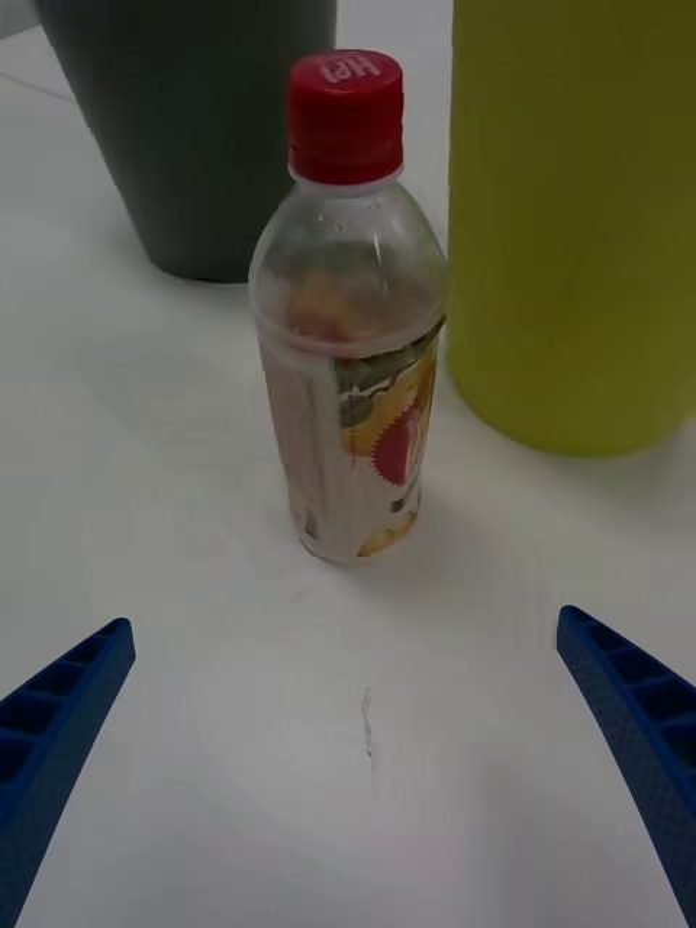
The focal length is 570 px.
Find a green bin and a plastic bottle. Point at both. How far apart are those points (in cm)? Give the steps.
Green bin: at (573, 218), depth: about 21.7 cm
Plastic bottle: at (350, 377), depth: about 18.1 cm
Gap in the image plane: about 10.9 cm
Depth gap = 21.7 - 18.1 = 3.6 cm
Straight-line distance = sqrt(gap in the image plane^2 + depth gap^2) = sqrt(10.9^2 + 3.6^2) = 11.5 cm
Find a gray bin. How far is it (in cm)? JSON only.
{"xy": [187, 131], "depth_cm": 33.8}
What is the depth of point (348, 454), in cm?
21.3
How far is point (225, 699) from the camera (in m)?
0.241
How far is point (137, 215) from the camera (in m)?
0.408
